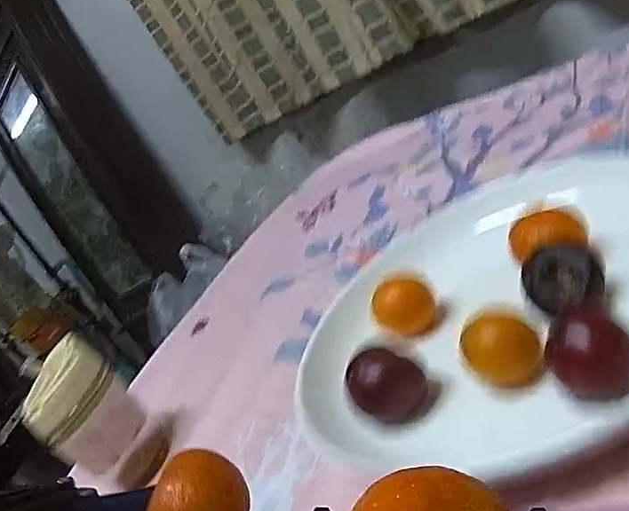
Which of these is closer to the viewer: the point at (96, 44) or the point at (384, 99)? The nearer one is the point at (384, 99).
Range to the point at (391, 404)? About 25cm from the camera.
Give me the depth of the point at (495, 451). The depth is 21cm.
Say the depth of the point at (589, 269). The depth is 23cm.
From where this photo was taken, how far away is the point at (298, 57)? Estimated at 124cm.
